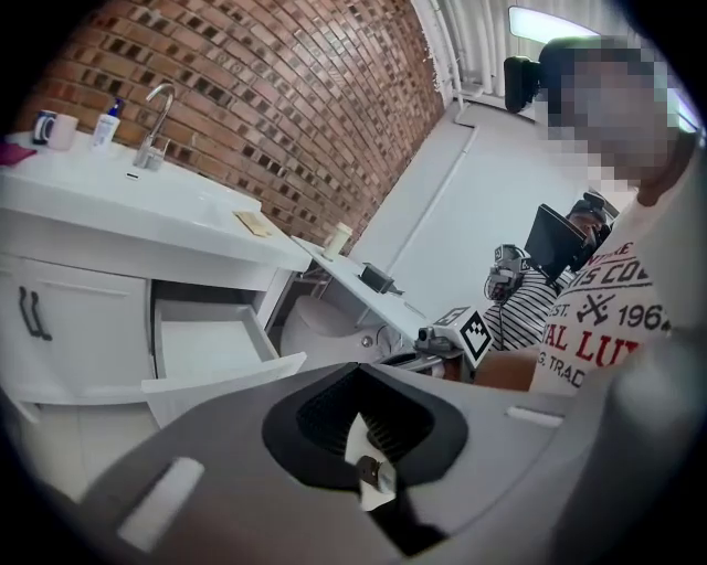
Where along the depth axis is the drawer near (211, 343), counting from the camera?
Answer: About 340 mm from the camera.
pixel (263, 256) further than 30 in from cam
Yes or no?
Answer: no
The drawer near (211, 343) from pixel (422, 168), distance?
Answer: ~1929 mm
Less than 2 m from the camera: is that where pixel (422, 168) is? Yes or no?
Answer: yes
